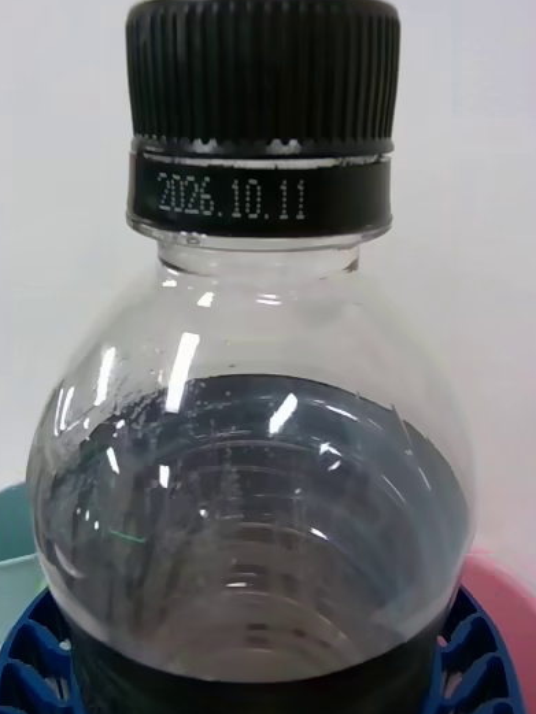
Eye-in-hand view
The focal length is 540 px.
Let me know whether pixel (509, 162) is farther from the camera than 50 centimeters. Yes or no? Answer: No
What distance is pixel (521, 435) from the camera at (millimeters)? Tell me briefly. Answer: Seen from the camera, pixel (521, 435) lies at a depth of 306 millimeters.
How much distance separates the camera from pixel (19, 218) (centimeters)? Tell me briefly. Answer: The z-distance from the camera to pixel (19, 218) is 53.1 centimeters.
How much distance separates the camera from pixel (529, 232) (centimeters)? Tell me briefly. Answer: Pixel (529, 232) is at a depth of 27.8 centimeters.
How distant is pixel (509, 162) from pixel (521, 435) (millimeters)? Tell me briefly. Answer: Pixel (509, 162) lies at a distance from pixel (521, 435) of about 146 millimeters.
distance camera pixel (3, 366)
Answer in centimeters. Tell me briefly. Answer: Relative to the camera, pixel (3, 366) sits at a depth of 63.9 centimeters.
